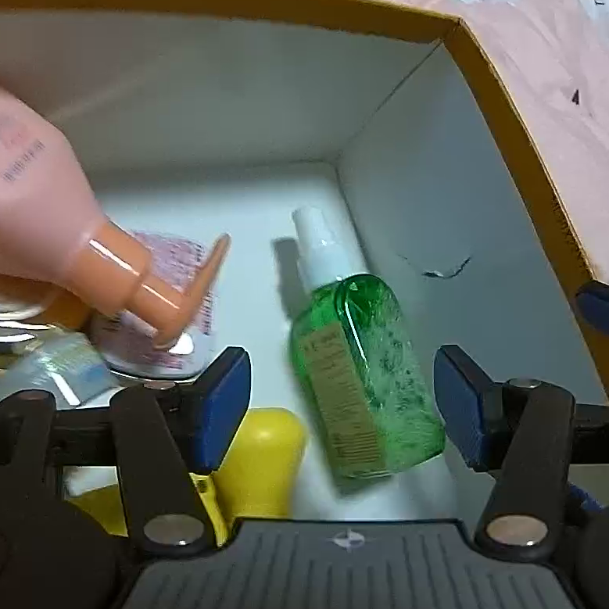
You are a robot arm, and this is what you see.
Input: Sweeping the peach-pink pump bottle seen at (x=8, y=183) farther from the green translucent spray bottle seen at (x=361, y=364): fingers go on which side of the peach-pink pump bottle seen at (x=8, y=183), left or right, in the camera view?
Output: right
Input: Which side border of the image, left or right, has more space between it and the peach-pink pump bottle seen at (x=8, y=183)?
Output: right
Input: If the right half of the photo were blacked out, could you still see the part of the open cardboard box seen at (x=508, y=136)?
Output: no
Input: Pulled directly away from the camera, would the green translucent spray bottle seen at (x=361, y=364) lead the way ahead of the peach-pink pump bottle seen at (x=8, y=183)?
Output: yes
